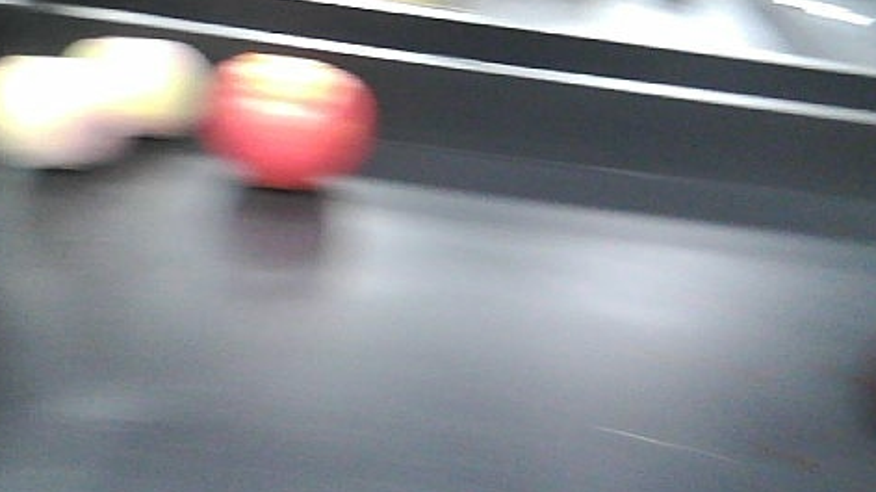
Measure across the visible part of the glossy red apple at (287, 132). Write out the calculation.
Real size ≈ 9.6 cm
Opposite edges: (280, 188), (297, 57)
Apparent size = √((297 − 280)² + (188 − 57)²) = 132 px
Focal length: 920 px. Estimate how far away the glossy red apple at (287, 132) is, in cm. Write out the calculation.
Depth = focal length × real size ÷ apparent size = 920 × 9.6 ÷ 132 = 66.9 cm
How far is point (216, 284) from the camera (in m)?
0.588
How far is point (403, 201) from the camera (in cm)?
71.6
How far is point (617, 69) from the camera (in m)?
0.868
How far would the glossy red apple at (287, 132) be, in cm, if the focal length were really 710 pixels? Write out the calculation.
Depth = focal length × real size ÷ apparent size = 710 × 9.6 ÷ 132 = 51.6 cm
